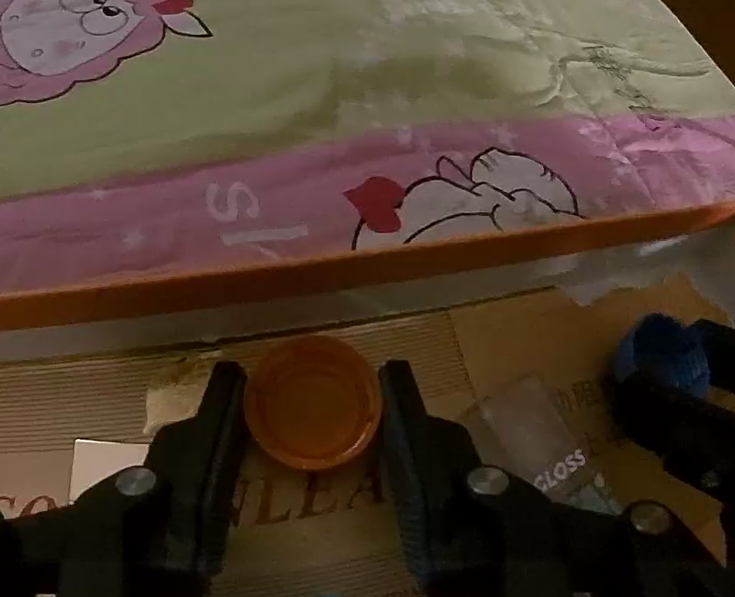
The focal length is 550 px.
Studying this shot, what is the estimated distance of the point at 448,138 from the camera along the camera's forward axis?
184 millimetres

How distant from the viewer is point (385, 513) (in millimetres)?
123

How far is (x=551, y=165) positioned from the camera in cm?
18.9

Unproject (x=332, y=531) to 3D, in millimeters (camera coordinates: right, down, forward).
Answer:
(-7, 54, 119)

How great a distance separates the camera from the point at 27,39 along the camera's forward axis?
181 millimetres

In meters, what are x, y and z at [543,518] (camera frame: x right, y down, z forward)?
(0.027, 0.033, 0.075)

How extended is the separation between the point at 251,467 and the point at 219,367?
0.027 m

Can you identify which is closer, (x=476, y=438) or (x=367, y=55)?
(x=476, y=438)

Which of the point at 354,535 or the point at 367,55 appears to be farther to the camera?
the point at 367,55

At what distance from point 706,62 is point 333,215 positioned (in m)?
0.265

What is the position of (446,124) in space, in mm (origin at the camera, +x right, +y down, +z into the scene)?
(29, -61, 188)

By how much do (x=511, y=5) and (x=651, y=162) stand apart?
10.8 cm

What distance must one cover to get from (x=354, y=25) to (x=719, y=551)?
0.775 feet

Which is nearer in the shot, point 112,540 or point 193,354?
point 112,540

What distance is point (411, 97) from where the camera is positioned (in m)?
0.191

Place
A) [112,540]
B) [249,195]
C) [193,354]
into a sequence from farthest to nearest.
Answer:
1. [249,195]
2. [193,354]
3. [112,540]

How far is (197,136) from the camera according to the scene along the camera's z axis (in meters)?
0.168

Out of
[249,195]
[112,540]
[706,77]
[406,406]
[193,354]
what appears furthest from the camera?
[706,77]

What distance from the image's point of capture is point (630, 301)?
160 millimetres

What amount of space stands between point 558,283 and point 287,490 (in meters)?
0.096

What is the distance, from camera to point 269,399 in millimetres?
117

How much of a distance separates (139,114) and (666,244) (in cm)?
18.1

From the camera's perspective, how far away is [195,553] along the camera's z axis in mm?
70
